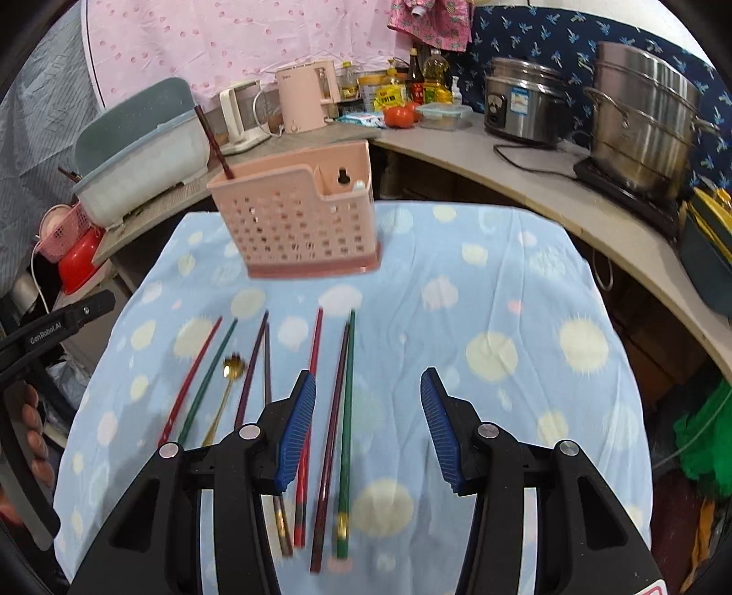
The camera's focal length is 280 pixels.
From the viewpoint of this photo, the spot at pixel (243, 143) is 66.9 cm away.
From the viewpoint of this photo, the spot at pixel (504, 418) is 20.4 cm away.
From the viewpoint of this photo, the spot at pixel (215, 101) is 61.2 cm away.
From the viewpoint of this photo, the spot at pixel (376, 309) is 30.4 cm away.
From the viewpoint of this photo, the spot at pixel (341, 91) is 84.2 cm away.
From the viewpoint of this photo, the spot at pixel (497, 422) is 20.3 cm away.
In camera coordinates, the spot at pixel (222, 129) has a depth of 71.7 cm.
In the real scene, the spot at pixel (376, 309) and the spot at pixel (504, 418) are separated by 17.0 cm, point to point.
